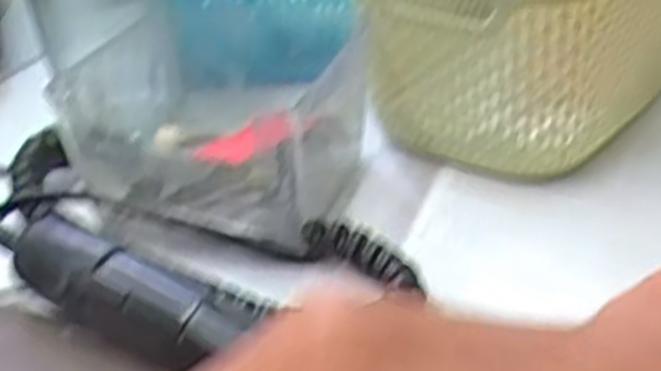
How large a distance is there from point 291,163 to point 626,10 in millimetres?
143

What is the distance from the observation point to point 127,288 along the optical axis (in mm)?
286

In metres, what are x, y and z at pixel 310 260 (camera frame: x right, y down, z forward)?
(-0.007, 0.026, 0.331)

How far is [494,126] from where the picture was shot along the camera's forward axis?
0.363 metres

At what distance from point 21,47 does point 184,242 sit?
0.232 metres

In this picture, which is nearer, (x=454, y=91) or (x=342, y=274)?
(x=342, y=274)

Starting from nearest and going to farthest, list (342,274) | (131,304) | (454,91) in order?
(131,304) → (342,274) → (454,91)

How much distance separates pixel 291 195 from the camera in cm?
32.7

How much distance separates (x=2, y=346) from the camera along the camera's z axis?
0.309 meters

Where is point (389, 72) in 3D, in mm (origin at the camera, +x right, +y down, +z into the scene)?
(24, -46, 380)

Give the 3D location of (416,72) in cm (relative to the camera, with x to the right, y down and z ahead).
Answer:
(3.4, -4.5, 37.2)

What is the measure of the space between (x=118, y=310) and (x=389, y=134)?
15.6cm

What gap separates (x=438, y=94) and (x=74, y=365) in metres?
0.170

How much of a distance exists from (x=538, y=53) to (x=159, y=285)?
0.156 metres

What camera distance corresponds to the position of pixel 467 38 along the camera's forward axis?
1.143 ft

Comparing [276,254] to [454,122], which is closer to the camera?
[276,254]

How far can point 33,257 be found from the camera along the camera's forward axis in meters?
0.309

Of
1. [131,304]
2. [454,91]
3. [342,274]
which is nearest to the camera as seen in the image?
[131,304]

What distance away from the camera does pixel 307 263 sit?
330mm

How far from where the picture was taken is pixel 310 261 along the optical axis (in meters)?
0.330

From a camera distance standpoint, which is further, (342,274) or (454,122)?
(454,122)

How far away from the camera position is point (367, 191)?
38.9cm

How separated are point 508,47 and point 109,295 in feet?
0.537
